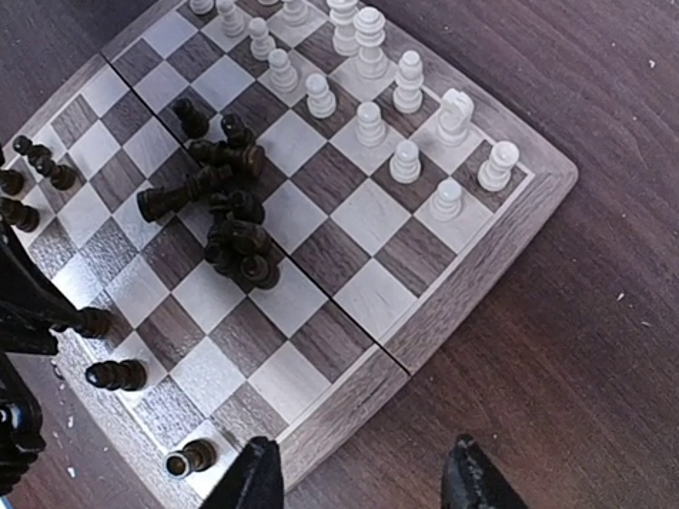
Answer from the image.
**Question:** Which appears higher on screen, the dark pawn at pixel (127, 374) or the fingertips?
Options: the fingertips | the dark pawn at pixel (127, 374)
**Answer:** the dark pawn at pixel (127, 374)

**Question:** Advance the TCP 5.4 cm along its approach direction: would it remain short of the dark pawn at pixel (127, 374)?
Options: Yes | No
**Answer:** Yes

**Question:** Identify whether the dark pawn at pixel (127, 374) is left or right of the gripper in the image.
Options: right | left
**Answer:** left

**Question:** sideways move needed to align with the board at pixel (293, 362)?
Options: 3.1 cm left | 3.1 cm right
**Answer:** 3.1 cm left

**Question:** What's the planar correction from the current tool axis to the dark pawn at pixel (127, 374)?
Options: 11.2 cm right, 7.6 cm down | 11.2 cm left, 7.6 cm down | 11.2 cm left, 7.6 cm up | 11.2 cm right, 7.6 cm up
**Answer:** 11.2 cm left, 7.6 cm down

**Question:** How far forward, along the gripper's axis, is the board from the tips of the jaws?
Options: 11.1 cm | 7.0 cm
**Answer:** 11.1 cm

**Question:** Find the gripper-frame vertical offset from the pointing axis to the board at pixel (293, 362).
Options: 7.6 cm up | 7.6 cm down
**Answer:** 7.6 cm down

